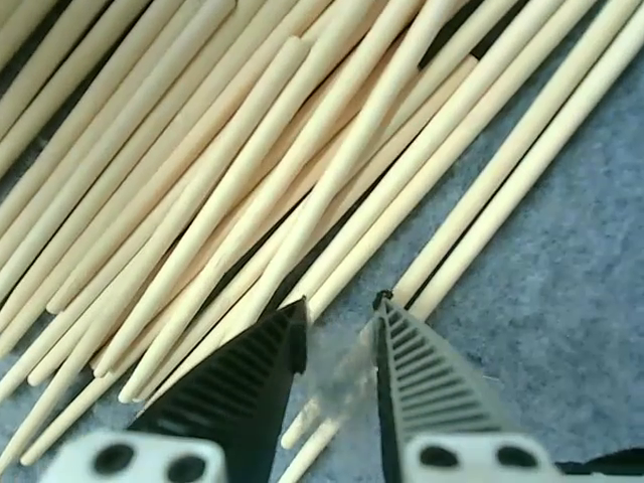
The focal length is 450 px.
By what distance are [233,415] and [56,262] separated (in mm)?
91

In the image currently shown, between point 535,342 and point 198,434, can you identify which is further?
point 535,342

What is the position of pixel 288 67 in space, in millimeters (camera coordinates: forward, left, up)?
(110, 8, 42)

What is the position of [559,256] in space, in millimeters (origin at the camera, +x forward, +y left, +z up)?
(125, -66, -4)

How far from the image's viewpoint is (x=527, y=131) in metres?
0.111

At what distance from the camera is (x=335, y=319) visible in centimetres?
14.0

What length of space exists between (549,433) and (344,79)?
12.4 cm

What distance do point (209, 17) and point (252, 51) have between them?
1.3cm

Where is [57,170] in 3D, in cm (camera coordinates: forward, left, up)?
(13.3, 7.7, 2.0)

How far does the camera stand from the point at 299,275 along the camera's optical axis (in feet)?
0.451

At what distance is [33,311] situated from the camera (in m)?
0.150

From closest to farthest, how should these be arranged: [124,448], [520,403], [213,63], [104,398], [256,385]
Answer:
[124,448], [256,385], [213,63], [520,403], [104,398]

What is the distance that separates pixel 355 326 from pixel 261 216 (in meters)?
0.045

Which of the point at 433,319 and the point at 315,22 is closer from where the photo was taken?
the point at 315,22

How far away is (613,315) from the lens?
129 mm

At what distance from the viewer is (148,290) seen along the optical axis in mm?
140

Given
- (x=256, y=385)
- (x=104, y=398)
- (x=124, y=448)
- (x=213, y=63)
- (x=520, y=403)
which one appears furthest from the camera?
(x=104, y=398)

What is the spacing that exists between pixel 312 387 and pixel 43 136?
0.111 m

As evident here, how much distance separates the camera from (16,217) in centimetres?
14.1

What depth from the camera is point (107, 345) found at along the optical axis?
15.4 centimetres

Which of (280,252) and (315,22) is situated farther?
(280,252)

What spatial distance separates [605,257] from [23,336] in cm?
18.5

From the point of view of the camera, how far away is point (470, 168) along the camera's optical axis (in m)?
0.120
